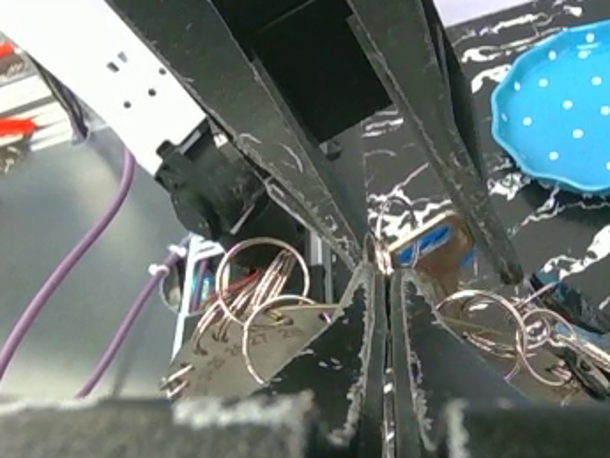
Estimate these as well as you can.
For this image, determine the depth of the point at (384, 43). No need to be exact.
16 cm
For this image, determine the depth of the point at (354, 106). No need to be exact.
21 cm
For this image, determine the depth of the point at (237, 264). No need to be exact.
58 cm
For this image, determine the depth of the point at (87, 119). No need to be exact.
85 cm
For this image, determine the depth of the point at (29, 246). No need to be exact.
75 cm
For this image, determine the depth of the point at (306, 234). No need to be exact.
58 cm
